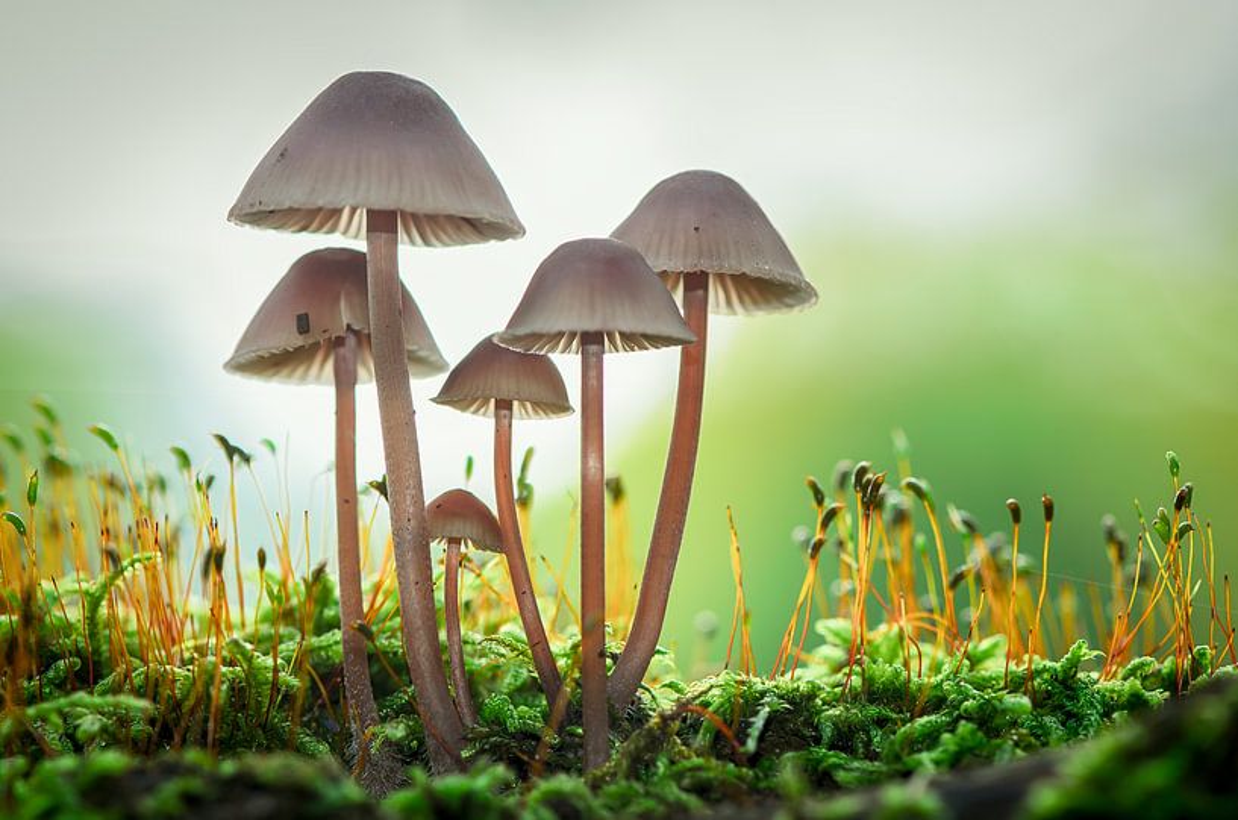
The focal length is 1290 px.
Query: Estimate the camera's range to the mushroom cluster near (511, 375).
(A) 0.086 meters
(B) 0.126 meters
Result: B
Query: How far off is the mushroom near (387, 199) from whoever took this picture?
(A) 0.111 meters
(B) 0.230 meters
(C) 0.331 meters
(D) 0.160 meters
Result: A
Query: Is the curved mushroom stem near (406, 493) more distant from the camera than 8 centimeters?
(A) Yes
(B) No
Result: A
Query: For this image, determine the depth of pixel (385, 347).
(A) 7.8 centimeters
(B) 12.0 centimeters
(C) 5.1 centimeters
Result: B
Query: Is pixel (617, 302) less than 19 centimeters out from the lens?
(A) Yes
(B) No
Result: A
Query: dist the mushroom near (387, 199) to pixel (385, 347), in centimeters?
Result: 1.5 centimeters.
